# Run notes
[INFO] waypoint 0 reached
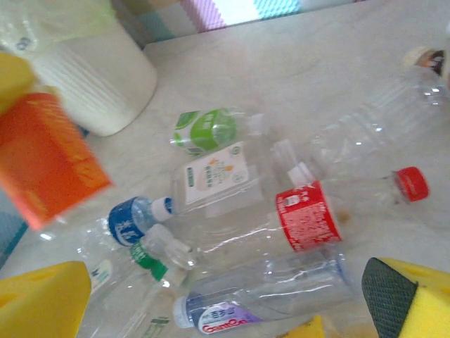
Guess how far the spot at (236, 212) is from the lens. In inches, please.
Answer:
14.1
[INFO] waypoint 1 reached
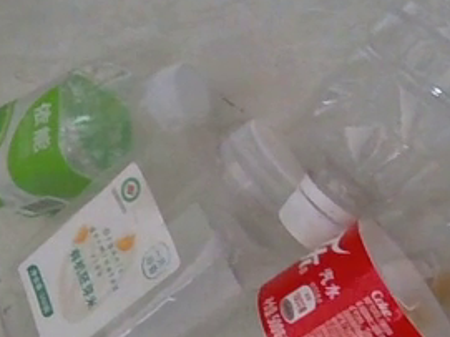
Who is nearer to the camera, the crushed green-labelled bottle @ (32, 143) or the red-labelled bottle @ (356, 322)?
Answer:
red-labelled bottle
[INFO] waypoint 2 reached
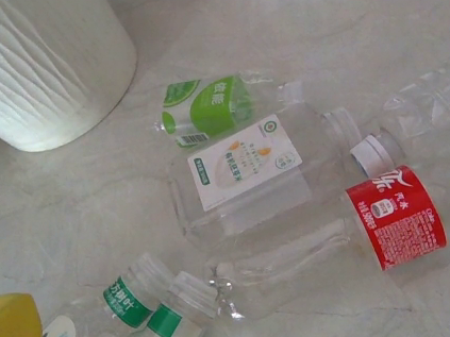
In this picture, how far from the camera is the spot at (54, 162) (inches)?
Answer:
20.5
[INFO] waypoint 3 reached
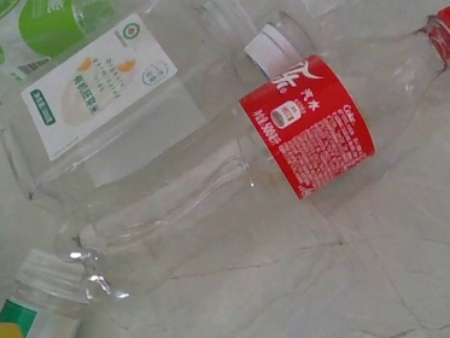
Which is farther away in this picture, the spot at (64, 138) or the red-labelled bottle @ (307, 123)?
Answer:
spot at (64, 138)
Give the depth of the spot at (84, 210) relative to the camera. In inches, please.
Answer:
10.3
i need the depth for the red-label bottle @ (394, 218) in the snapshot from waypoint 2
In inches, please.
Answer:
10.4
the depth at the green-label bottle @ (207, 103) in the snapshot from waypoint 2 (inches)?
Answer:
15.4
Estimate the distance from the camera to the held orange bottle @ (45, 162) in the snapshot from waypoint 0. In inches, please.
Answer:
6.7
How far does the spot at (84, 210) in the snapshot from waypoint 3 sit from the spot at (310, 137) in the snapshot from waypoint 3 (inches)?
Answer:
5.1
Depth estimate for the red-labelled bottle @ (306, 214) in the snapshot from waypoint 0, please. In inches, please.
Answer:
9.9
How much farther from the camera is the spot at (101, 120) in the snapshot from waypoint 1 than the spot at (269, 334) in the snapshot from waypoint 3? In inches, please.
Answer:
3.2
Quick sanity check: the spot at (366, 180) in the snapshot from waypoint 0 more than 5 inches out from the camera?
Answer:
Yes
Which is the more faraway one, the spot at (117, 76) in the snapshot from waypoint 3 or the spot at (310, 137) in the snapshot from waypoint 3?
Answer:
spot at (117, 76) in the snapshot from waypoint 3
